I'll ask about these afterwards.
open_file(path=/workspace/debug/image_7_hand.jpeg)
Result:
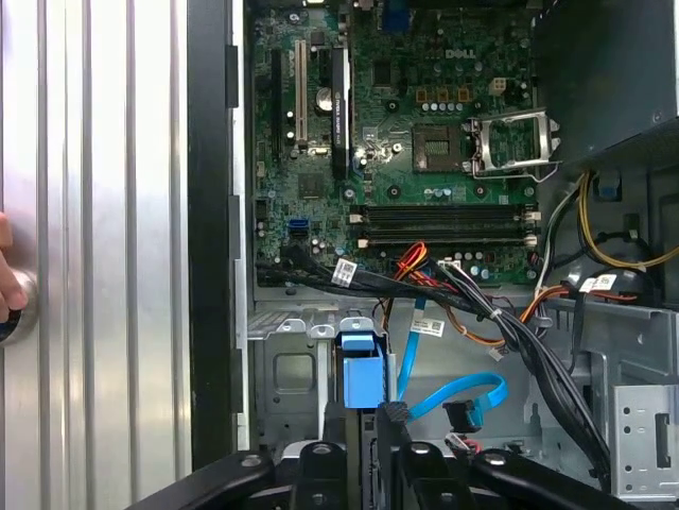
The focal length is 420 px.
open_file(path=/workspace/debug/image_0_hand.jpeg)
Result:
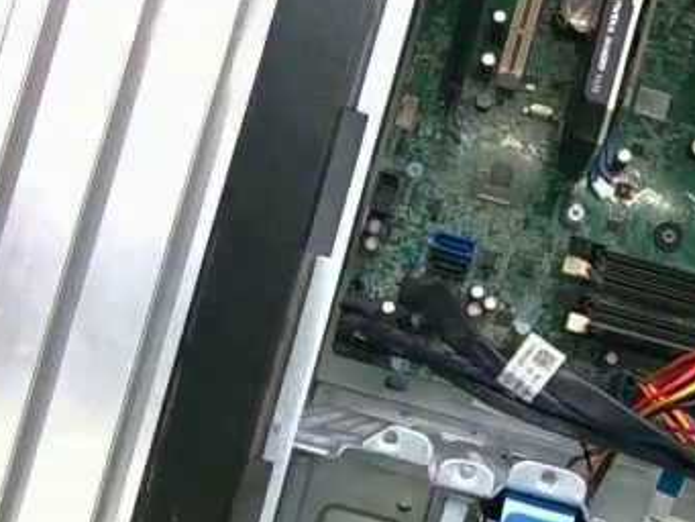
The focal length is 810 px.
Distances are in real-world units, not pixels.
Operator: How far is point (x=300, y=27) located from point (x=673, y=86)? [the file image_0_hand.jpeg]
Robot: Close to 0.205 m.
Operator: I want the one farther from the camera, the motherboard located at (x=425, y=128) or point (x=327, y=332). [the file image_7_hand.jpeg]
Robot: The motherboard located at (x=425, y=128) sits farther back.
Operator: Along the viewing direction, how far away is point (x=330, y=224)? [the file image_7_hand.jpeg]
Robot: 0.363 m from the camera.
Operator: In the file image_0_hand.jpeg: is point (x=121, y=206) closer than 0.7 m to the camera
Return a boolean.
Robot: True
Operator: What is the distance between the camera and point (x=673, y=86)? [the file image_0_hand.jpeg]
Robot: Point (x=673, y=86) sits about 0.323 m away.
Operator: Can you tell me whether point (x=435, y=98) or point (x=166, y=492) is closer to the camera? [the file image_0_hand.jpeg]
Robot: Point (x=166, y=492) is the nearer one.
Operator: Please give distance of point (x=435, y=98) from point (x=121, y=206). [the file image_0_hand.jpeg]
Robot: Around 0.141 m.
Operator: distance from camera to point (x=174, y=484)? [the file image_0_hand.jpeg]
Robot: Roughly 0.166 m.
